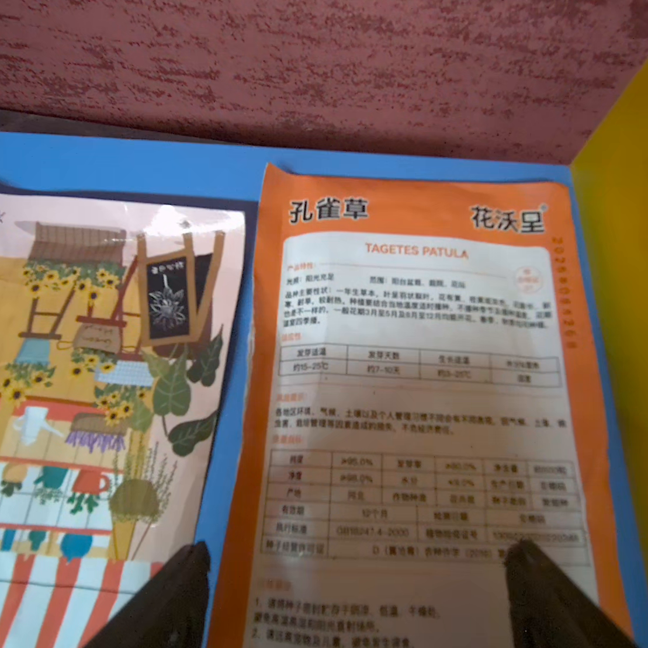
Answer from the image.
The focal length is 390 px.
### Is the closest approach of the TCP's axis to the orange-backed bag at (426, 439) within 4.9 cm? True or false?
True

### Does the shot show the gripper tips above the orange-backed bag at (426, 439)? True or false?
False

